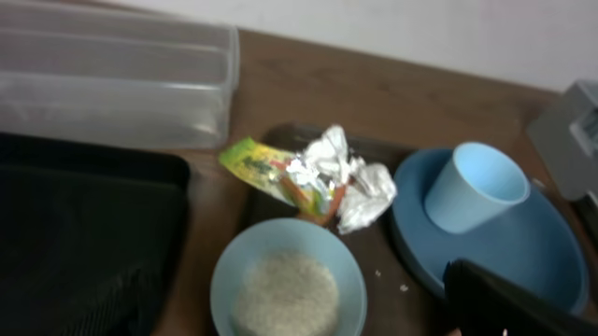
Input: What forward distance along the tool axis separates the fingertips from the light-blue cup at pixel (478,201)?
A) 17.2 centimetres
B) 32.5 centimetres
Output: A)
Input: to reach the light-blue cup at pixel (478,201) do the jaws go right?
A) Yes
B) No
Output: A)
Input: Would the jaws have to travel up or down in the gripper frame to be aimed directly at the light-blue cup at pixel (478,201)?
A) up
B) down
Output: B)
